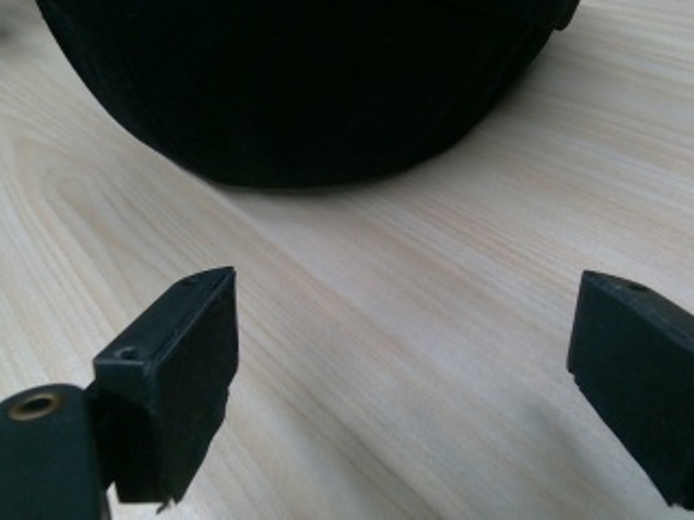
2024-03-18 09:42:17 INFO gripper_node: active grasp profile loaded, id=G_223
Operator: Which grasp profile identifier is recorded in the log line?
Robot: The recorded grasp profile identifier is G_223.
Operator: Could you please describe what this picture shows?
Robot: The picture shows a black, cap-like fabric item resting on a pale wood-grain surface, with the two dark jaws of an open gripper in the foreground.
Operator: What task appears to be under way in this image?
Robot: The open gripper appears to be positioned to pick up the black, cap-like item.
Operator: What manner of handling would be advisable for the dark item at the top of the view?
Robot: Grasp it gently by its edge.
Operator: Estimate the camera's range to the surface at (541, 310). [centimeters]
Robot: 12.6 cm
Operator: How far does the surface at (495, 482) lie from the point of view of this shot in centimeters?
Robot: 10.4 cm
